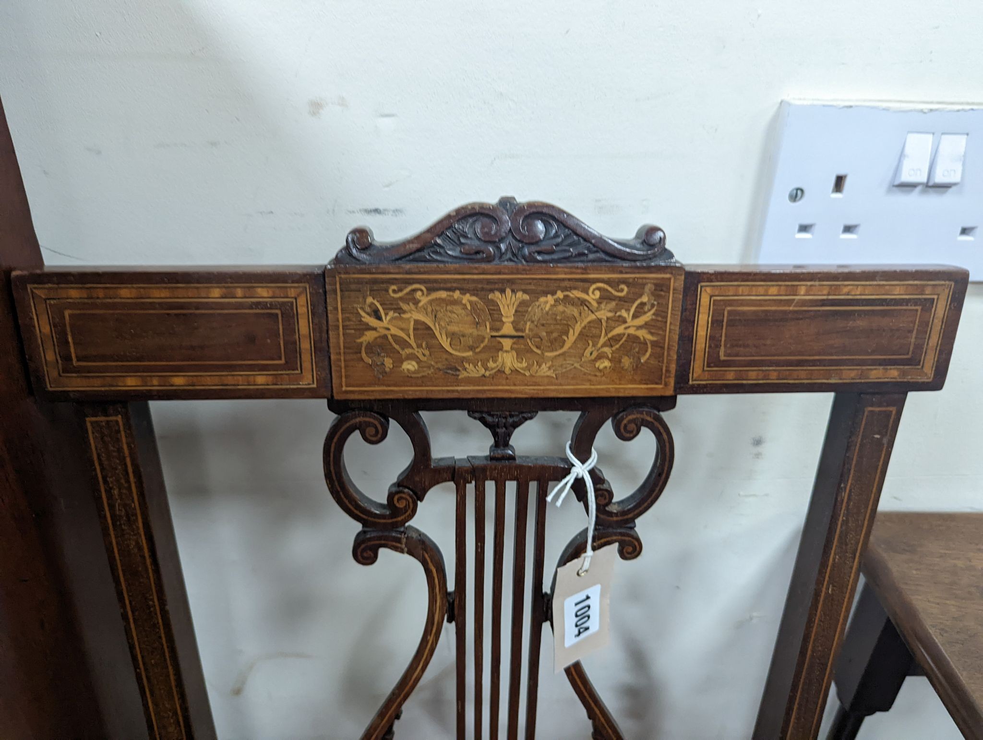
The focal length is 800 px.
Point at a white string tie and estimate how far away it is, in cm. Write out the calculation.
Pixel: (591, 498)
Edge pixels: (568, 442), (586, 572)
Size in the image = √((586 − 568)² + (572 − 442)²) = 131 px
Physical size ≈ 5.8 cm
Depth = focal length × physical size ÷ size in the image = 800 × 5.8 ÷ 131 = 35.4 cm
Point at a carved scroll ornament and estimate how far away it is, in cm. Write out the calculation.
Pixel: (508, 239)
Edge pixels: (346, 242), (665, 239)
Size in the image = √((665 − 346)² + (242 − 239)²) = 319 px
Physical size ≈ 12.6 cm
Depth = focal length × physical size ÷ size in the image = 800 × 12.6 ÷ 319 = 31.6 cm
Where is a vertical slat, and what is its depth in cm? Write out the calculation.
Pixel: (460, 594)
Edge pixels: (460, 475), (460, 738)
Size in the image = 738 − 475 = 263 px
Physical size ≈ 12.4 cm
Depth = focal length × physical size ÷ size in the image = 800 × 12.4 ÷ 263 = 37.7 cm
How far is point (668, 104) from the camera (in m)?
0.37
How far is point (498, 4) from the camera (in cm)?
35.2
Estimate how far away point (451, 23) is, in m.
0.35
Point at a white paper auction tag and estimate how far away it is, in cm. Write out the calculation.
Pixel: (582, 607)
Edge pixels: (557, 672), (602, 547)
Size in the image = √((602 − 557)² + (672 − 547)²) = 133 px
Physical size ≈ 6.3 cm
Depth = focal length × physical size ÷ size in the image = 800 × 6.3 ÷ 133 = 37.9 cm
